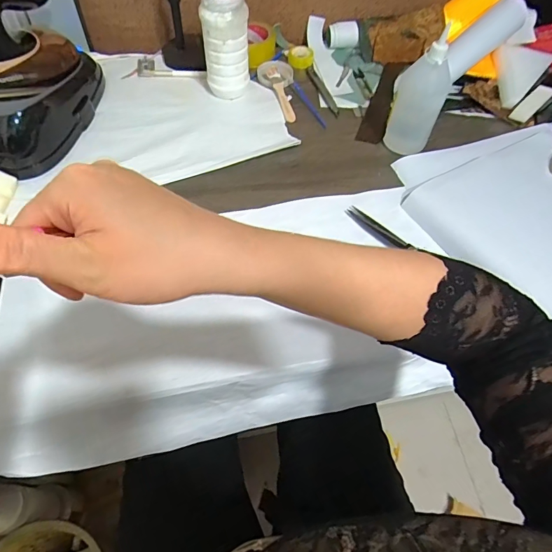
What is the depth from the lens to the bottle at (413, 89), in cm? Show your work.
Edges: (450, 23), (393, 152)
Physical size across the view ≈ 22.6 cm
Size in pixels = √((450 − 393)² + (152 − 23)²) = 141 px
Focal length ≈ 400 px
Distance = focal length × physical size ÷ size in pixels = 400 × 22.6 ÷ 141 = 64.1 cm
